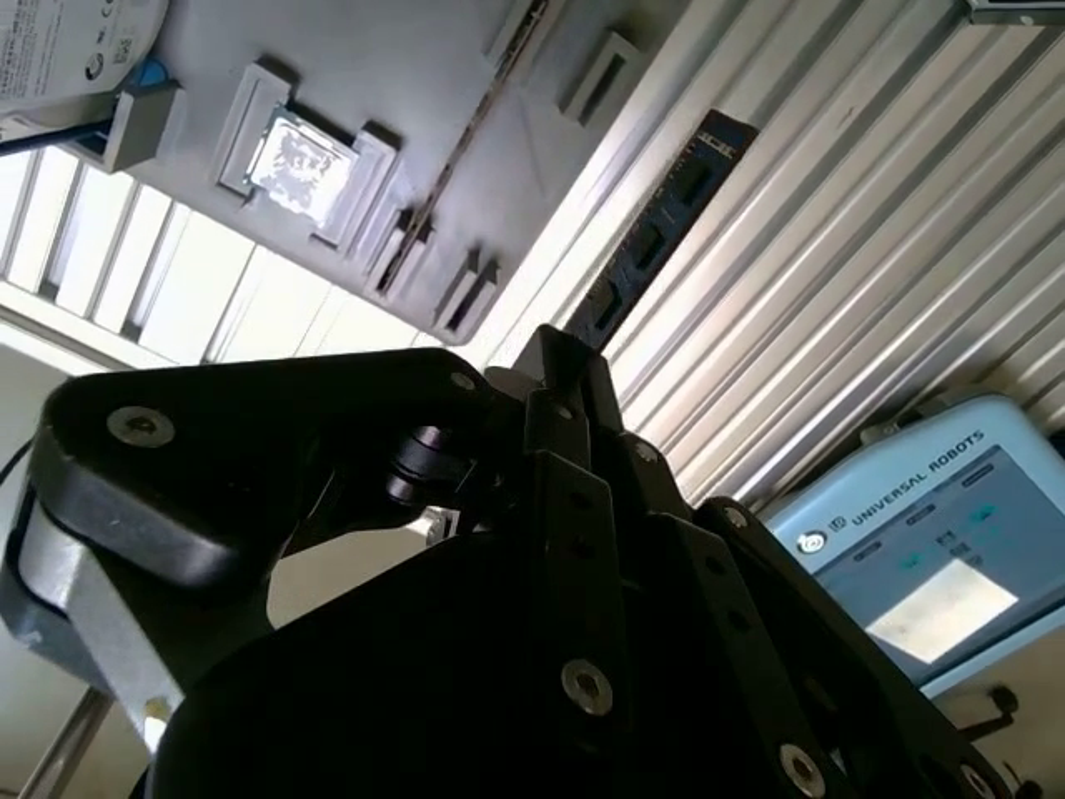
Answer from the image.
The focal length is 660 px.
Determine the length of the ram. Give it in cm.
In the real world, the longest dimension of the ram is about 5.6 centimetres.
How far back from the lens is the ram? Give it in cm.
The ram has a depth from the camera of 14.2 centimetres.
